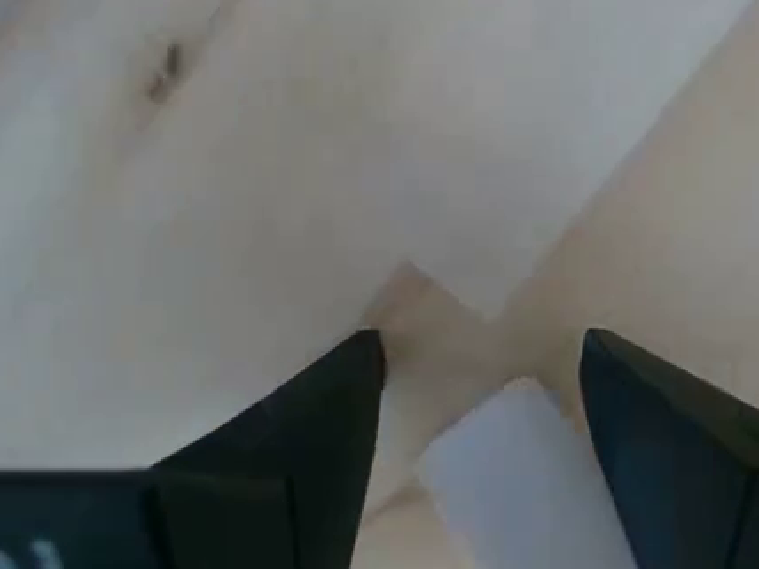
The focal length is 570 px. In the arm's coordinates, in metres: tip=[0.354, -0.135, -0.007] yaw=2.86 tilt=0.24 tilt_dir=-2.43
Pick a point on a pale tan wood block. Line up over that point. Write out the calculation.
Pale tan wood block: at (499, 452)
Where the gripper would land: (477, 350)
Offset right in the image ≈ 0.004 m
Offset up in the image ≈ -0.020 m
Image right, in the arm's axes = (cos(yaw), sin(yaw)) = (cos(2.86), sin(2.86)) = (-0.961, 0.278)
Image up, in the arm's axes = (-sin(yaw), cos(yaw)) = (-0.278, -0.961)
Move = offset right * image right + offset up * image up = 0.004 * (-0.961, 0.278) + (-0.020) * (-0.278, -0.961) = (0.002, 0.020) m
New position = tip + move = (0.354, -0.135) + (0.002, 0.020) = (0.356, -0.115) m
Length of the move = sqrt(0.002^2 + 0.020^2) = 0.02010 m
Lined up before moving (within 0.02 m)? 0.02010 >= 0.02, so no
